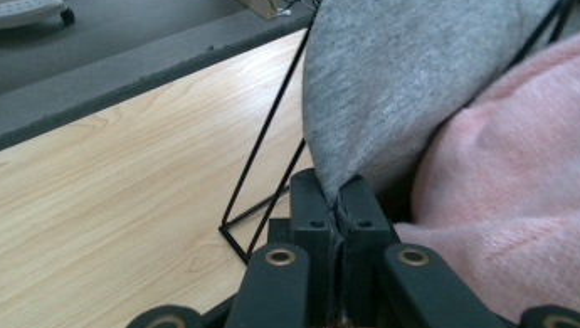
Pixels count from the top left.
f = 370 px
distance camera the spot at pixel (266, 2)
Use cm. 156.4 cm
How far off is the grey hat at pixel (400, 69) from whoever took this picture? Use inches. 4.9 in
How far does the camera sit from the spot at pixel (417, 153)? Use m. 0.131 m
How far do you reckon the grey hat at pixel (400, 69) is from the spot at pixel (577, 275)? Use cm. 7.7 cm
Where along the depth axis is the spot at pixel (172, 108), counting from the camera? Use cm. 33.9 cm
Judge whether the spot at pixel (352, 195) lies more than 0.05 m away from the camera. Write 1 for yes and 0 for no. 1
